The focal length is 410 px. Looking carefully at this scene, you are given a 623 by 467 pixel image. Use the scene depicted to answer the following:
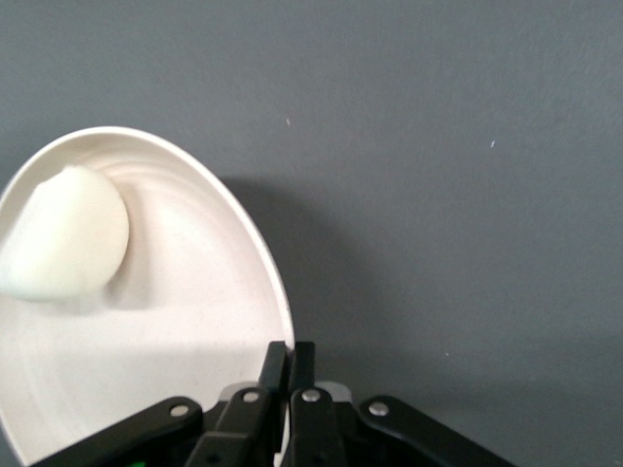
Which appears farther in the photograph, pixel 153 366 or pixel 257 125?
pixel 257 125

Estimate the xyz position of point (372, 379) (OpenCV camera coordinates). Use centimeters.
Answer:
(3.3, 7.8, 21.9)

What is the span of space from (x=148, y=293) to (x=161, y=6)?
17.5cm

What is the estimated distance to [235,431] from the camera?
10.4cm

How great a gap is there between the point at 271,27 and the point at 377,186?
0.11 meters

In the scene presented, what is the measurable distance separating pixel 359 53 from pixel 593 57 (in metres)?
0.11

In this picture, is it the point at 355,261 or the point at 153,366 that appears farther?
the point at 355,261

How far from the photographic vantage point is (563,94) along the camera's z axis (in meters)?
0.20

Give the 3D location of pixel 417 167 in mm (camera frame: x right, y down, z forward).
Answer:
(55, -34, 212)

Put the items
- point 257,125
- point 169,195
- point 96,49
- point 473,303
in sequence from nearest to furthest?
point 169,195 < point 473,303 < point 257,125 < point 96,49

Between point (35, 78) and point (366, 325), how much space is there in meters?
0.27

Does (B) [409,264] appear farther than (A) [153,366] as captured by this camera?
Yes

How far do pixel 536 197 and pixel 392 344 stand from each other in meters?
0.10

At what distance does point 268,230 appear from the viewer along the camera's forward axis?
23.0cm

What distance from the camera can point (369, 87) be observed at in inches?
8.53

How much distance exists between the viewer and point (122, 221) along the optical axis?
187mm

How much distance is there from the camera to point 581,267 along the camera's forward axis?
0.641 feet

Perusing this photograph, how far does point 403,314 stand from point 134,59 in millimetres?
220

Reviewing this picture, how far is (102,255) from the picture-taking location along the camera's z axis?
0.18 meters

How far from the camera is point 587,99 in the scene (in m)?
0.19

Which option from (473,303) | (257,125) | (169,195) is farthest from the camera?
(257,125)

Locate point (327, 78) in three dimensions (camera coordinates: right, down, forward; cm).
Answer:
(0.9, -8.5, 22.2)

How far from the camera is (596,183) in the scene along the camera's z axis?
19.3cm
